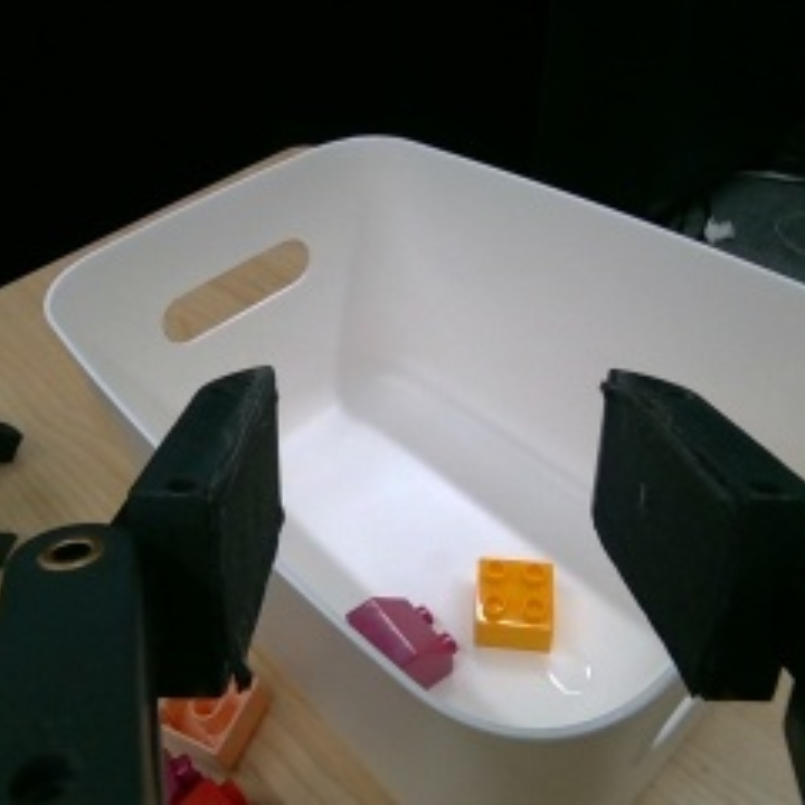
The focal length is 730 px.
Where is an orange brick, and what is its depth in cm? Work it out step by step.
Pixel: (514, 578)
Edge pixels: (512, 645), (516, 561)
Size in the image = sqrt((516 - 512)^2 + (645 - 561)^2) = 84 px
Actual size: about 3.4 cm
Distance = focal length * actual size / size in the image = 730 * 3.4 / 84 = 29.5 cm
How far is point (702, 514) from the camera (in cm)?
7.7
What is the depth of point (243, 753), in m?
0.29
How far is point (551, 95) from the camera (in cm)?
151.4
